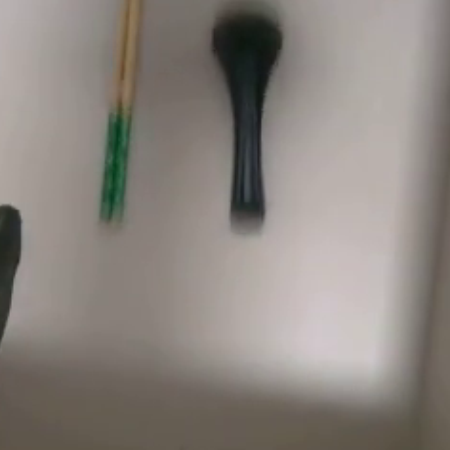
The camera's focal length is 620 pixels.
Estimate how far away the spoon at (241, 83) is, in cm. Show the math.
Physical size ≈ 12.4 cm
Edge pixels: (230, 202), (249, 12)
Size in the image = √((249 − 230)² + (202 − 12)²) = 191 px
Depth = focal length × physical size / size in the image = 620 × 12.4 / 191 = 40.3 cm
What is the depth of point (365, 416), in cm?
40.9
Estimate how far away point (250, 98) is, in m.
0.396
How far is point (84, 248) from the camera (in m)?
0.415
